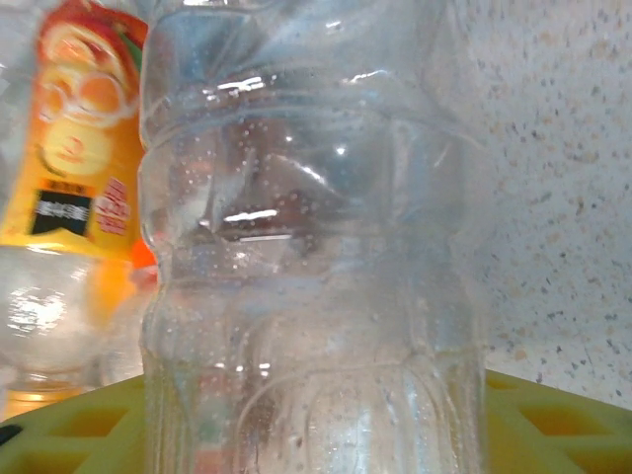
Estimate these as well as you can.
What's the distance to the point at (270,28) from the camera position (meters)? 0.200 m
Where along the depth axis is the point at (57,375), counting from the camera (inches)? 7.0 in
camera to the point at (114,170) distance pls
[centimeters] 18.4 cm
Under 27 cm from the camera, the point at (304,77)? yes
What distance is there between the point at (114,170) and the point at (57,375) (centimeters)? 10.0 cm
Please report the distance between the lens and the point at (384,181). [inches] 6.8 in
